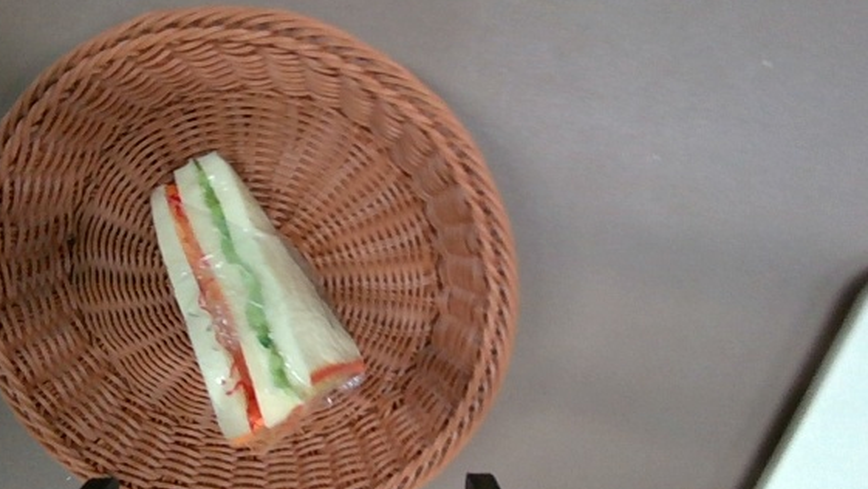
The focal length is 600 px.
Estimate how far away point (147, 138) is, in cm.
33.7
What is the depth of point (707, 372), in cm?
37.6
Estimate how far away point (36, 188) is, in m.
0.320
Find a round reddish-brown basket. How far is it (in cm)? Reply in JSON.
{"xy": [466, 177], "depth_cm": 29.2}
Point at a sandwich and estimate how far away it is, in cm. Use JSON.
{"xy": [248, 302], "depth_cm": 26.9}
